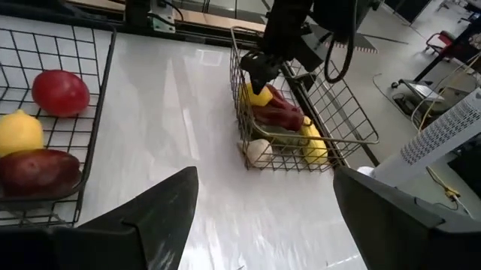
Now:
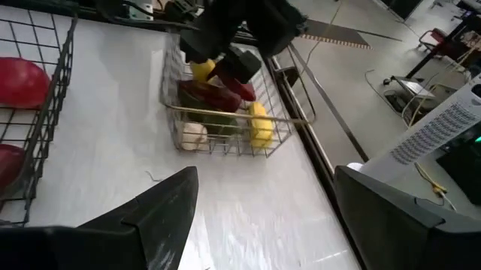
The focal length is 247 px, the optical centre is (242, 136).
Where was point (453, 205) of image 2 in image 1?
[467, 209]
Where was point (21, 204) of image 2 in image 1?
[69, 205]
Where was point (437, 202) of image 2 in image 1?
[450, 206]
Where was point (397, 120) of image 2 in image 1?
[406, 123]
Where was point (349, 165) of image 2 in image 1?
[359, 169]
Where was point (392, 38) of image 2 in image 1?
[399, 41]
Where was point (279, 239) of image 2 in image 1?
[306, 240]
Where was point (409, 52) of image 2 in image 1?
[416, 55]
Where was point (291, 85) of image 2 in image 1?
[307, 90]
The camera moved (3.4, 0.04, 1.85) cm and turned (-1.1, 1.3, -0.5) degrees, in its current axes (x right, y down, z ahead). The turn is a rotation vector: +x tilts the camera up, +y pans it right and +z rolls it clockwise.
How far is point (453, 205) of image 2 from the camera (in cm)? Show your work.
In image 1: (467, 209)
Lens distortion: small
Without the rotation = (467, 209) rotated by (1.1, -1.3, 0.5) degrees = (455, 204)
Shift in x = 455 − 453 = 2 px, too small to triangulate
Estimated depth ≈ 190.2 cm
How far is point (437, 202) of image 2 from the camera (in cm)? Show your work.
In image 1: (450, 206)
Lens distortion: small
Without the rotation = (450, 206) rotated by (1.1, -1.3, 0.5) degrees = (439, 201)
Shift in x = 439 − 437 = 2 px, too small to triangulate
Estimated depth ≈ 185.7 cm
